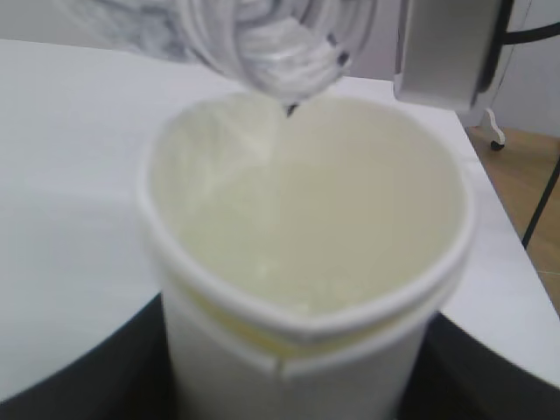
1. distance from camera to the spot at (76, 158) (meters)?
It's about 0.334 m away.
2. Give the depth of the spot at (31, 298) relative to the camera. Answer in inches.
The camera is 8.8 in from the spot at (31, 298).
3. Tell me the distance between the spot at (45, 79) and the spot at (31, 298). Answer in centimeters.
It comes to 30.8 cm.
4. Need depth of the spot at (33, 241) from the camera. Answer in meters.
Maybe 0.258 m.
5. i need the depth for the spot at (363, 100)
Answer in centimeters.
Maybe 43.8 cm.
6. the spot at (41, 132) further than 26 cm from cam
yes
